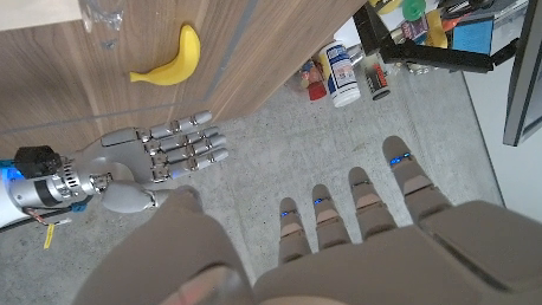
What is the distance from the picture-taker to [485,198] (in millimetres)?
1787

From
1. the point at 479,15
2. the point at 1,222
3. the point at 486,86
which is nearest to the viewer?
the point at 1,222

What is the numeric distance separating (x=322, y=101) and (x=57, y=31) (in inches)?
41.28

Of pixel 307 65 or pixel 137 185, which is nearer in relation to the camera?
pixel 137 185

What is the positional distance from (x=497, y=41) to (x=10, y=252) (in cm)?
239.3

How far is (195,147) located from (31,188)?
208mm

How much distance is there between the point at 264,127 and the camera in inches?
42.38

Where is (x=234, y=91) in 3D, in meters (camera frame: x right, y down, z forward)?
(-0.103, -0.156, 0.767)

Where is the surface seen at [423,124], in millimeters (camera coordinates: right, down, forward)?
(930, -150, 1617)

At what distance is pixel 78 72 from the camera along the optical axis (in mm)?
446

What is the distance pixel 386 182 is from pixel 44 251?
137.2 centimetres

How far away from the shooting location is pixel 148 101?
0.63 m

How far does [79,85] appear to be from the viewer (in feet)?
1.58

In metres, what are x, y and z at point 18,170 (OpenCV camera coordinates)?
(-0.303, 0.021, 0.317)

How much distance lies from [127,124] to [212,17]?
0.43 meters

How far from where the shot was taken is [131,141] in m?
0.39

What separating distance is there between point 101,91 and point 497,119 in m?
2.34

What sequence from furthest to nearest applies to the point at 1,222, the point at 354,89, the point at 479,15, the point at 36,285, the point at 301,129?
the point at 479,15 → the point at 301,129 → the point at 354,89 → the point at 36,285 → the point at 1,222

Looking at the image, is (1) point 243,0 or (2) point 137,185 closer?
(2) point 137,185

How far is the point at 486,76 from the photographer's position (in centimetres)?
186.5

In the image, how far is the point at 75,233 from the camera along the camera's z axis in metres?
0.71

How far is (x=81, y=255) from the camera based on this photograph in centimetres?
70.7

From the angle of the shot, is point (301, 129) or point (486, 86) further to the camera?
point (486, 86)
